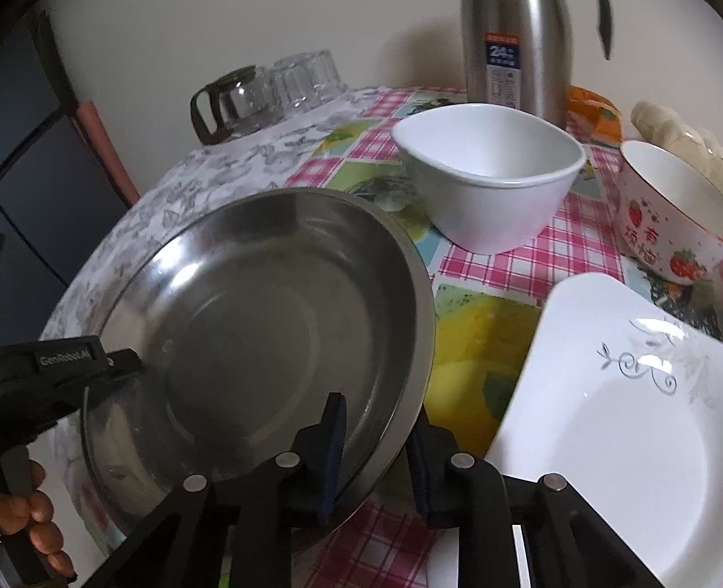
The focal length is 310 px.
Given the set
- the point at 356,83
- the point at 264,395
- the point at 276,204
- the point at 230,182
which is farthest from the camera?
the point at 356,83

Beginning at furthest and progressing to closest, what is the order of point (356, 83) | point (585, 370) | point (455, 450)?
point (356, 83) > point (585, 370) > point (455, 450)

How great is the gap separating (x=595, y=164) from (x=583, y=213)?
0.341ft

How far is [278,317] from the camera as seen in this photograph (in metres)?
0.18

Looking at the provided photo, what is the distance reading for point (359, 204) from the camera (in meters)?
0.17

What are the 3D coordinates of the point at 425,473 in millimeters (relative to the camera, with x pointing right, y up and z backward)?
(17, -48, -71)

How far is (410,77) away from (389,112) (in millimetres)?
166

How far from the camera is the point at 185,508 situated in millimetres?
51

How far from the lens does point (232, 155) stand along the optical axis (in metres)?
0.39

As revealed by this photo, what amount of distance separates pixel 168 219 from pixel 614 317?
42.1cm

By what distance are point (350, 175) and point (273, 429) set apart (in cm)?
21.7

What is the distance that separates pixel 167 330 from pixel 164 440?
0.270 ft

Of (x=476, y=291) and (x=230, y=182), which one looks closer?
(x=476, y=291)

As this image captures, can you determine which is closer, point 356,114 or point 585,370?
point 585,370

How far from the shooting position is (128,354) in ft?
0.53

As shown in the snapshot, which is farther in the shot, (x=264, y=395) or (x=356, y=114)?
(x=356, y=114)

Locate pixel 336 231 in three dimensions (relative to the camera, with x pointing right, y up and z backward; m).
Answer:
(-0.015, 0.038, -0.183)

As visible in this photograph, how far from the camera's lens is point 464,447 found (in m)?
0.12

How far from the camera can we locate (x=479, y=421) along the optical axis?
4.78 inches

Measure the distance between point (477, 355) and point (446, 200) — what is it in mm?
82

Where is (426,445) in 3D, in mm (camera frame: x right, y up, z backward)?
(19, -44, -81)

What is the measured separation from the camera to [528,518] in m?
0.06

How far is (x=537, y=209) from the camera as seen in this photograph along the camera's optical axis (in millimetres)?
140
